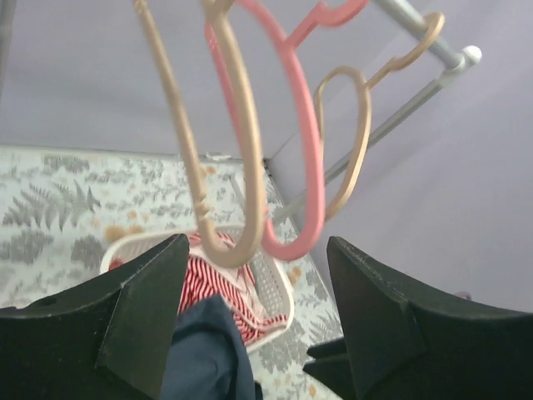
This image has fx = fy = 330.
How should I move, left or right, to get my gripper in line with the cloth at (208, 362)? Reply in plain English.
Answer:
Aligning the TCP with the cloth at (208, 362) requires a shift to the left.
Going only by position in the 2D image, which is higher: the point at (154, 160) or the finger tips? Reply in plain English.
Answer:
In the 2D image, the point at (154, 160) appears higher than the finger tips.
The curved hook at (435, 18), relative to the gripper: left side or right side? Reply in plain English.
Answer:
With respect to the fingers, the curved hook at (435, 18) is located on the right.
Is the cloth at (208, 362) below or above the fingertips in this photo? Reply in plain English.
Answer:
In the photo, the cloth at (208, 362) is below the fingertips.
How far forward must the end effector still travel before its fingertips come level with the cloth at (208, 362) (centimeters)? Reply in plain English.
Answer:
The forward distance from the fingertips along the gripper's axis to the cloth at (208, 362) is 4.6 centimeters.
